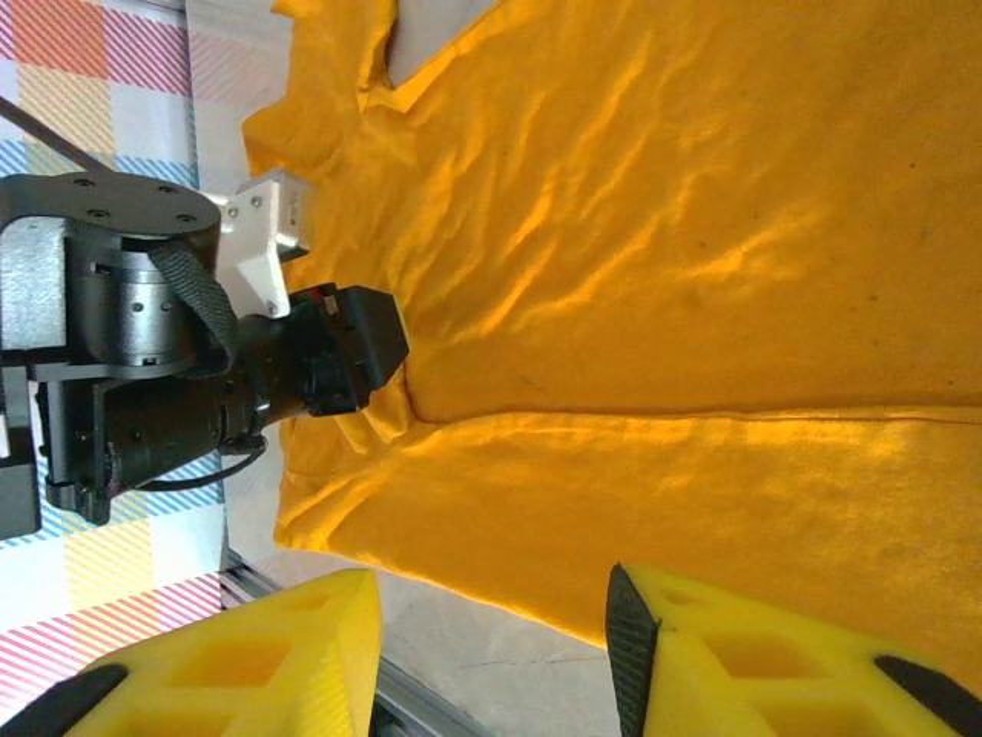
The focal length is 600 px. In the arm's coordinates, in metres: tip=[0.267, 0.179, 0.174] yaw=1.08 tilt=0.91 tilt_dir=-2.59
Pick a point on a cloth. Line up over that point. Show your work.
Cloth: pixel (669, 231)
Spot straight below the gripper: (850, 456)
Gap right in the image ≈ -0.067 m
Gap up in the image ≈ 0.083 m
Image right, in the arm's axes = (cos(yaw), sin(yaw)) = (cos(1.08), sin(1.08)) = (0.471, 0.882)
Image up, in the arm's axes = (-sin(yaw), cos(yaw)) = (-0.882, 0.471)
Move = gap right * image right + gap up * image up = -0.067 * (0.471, 0.882) + 0.083 * (-0.882, 0.471) = (-0.105, -0.020) m
Target = tip + move = (0.267, 0.179) + (-0.105, -0.020) = (0.162, 0.159) m
Length of the move = sqrt((-0.105)^2 + (-0.020)^2) = 0.107 m
Lined up already (within 0.02 m)? 0.107 >= 0.02, so no
